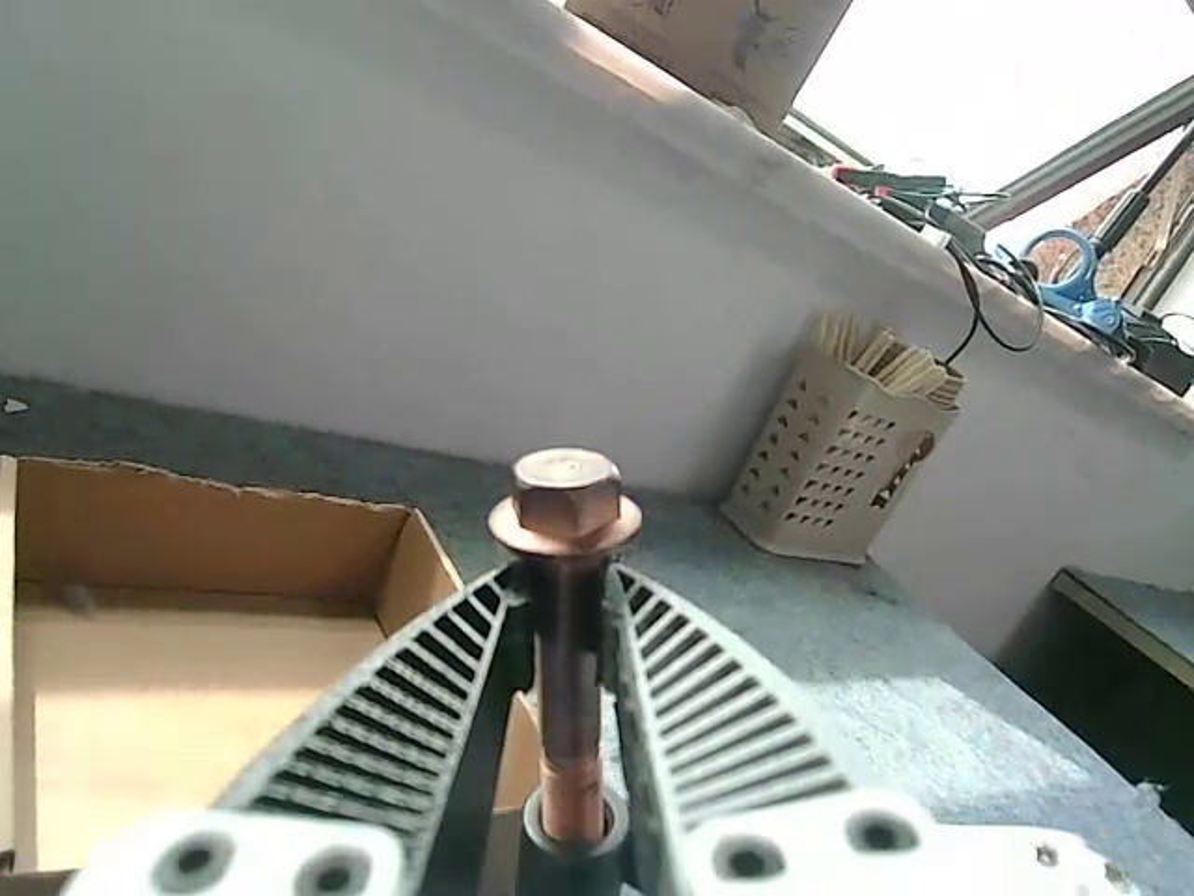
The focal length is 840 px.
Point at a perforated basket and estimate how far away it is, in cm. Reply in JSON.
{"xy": [844, 447], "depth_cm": 59.7}
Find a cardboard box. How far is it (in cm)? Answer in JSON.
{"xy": [226, 602], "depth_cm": 33.8}
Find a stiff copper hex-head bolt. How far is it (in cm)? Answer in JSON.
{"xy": [566, 518], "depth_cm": 11.8}
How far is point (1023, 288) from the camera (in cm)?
65.2
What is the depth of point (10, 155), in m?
0.361
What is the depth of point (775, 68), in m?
0.507
